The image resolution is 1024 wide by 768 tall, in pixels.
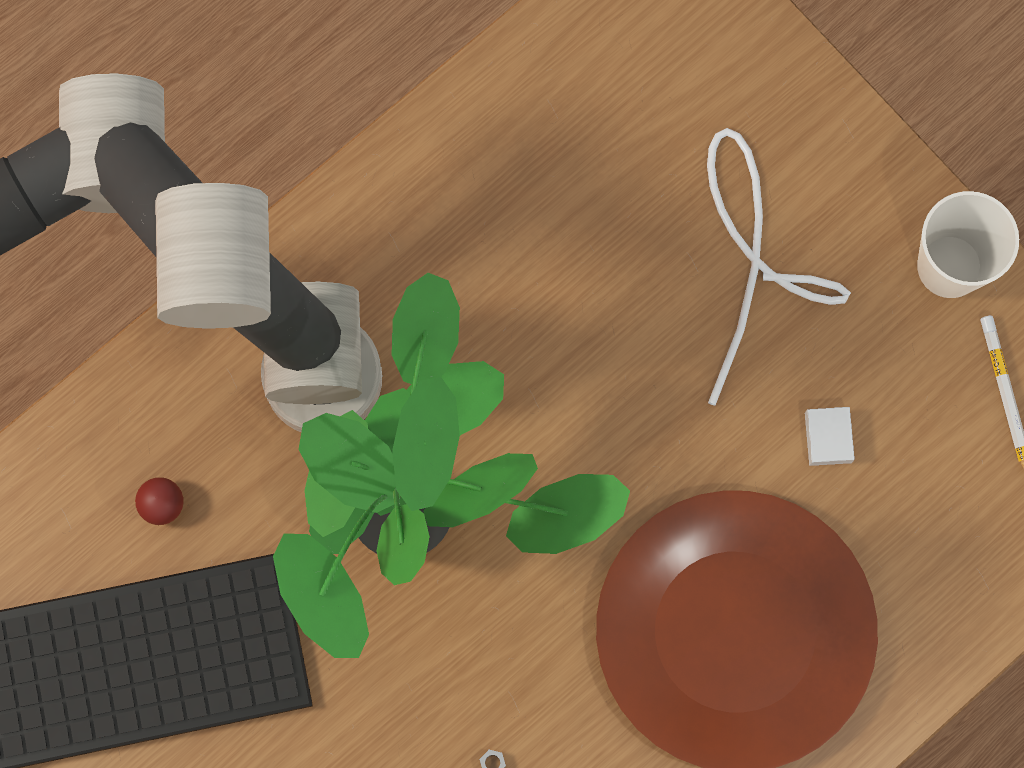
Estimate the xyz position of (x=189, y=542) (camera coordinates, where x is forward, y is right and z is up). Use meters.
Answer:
(2.104, -0.270, -0.133)

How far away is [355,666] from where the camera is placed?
2084 millimetres

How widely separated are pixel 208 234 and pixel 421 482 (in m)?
0.232

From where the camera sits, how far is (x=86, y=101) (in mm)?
1804

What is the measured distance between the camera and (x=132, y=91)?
5.935 feet

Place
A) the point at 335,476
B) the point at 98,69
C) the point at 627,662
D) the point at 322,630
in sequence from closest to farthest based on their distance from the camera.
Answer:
the point at 322,630 → the point at 335,476 → the point at 627,662 → the point at 98,69

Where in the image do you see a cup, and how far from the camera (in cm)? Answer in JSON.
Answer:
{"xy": [966, 244], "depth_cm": 215.7}

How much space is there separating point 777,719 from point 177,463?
54.5 centimetres

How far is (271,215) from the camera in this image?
2160 millimetres

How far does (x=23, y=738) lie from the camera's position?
2056 mm

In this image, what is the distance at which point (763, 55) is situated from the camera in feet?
7.197

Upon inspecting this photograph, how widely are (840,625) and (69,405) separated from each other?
0.673 metres

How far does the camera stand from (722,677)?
81.95 inches

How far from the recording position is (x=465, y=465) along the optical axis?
2.119 metres

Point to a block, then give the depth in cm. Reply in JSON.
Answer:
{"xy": [829, 436], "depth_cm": 210.8}

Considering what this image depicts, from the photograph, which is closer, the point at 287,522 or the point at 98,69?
the point at 287,522

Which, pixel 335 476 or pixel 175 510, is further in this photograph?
pixel 175 510

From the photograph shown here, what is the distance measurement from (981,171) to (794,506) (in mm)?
1048

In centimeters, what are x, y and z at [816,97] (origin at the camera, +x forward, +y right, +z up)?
(218.6, 26.5, 24.9)
